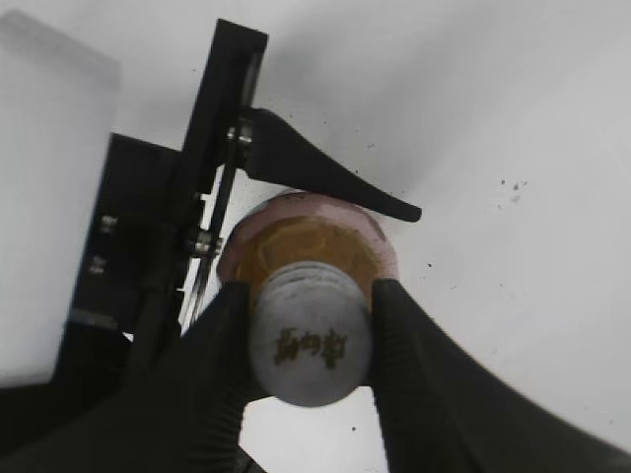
Q: distance gripper fingertips→the white-grey cap at pixel 310,325?
A: 1.1 cm
